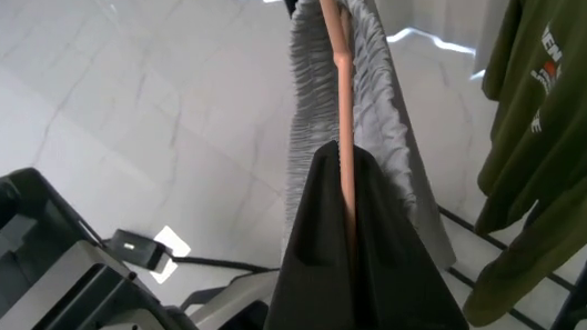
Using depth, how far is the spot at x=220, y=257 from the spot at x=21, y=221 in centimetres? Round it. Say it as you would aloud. Seventy-five centimetres.
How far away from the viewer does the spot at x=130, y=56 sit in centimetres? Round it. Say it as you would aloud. One hundred eighty-nine centimetres.
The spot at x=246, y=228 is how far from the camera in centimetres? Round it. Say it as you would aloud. One hundred twenty-four centimetres.
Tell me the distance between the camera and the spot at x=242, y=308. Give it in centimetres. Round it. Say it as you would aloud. Eighty-six centimetres.
